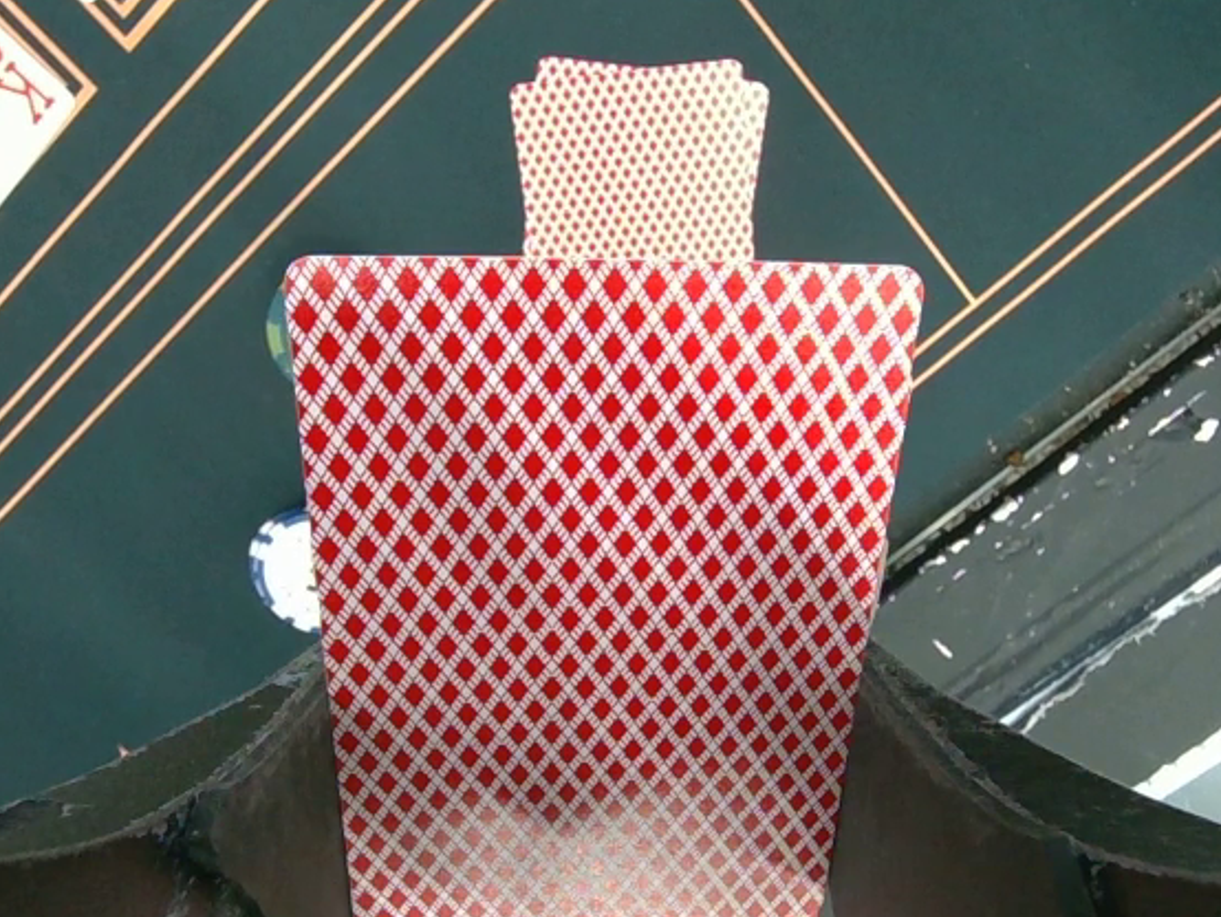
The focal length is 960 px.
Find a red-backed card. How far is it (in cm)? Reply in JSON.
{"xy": [604, 426], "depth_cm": 9.9}
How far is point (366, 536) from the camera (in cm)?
10.1
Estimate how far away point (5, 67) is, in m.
0.252
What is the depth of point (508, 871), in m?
0.119
